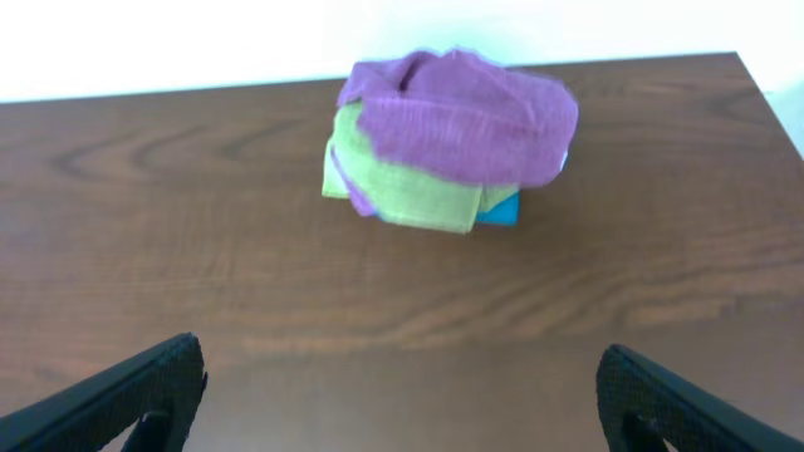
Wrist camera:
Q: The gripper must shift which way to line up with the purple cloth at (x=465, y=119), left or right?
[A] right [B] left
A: [A]
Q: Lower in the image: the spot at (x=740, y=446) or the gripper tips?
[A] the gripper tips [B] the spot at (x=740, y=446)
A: [B]
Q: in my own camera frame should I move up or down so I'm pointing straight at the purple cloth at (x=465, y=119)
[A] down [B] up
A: [B]
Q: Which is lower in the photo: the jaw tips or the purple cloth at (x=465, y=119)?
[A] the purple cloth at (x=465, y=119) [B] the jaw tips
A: [B]
